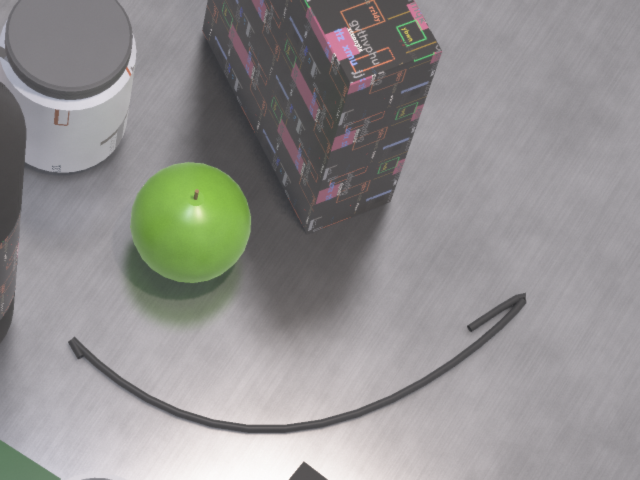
(1) Guess how far the box at (328, 93) is from the lens. A rough figure will do.
Solution: 1.7 m.
(2) What's the spatial distance between pixel (231, 245) and pixel (156, 405)? A rough figure will do.
Solution: It comes to 0.1 m.
(3) What's the camera depth reading for the jar at (69, 78)? A rough figure will do.
Solution: It's roughly 1.7 m from the lens.
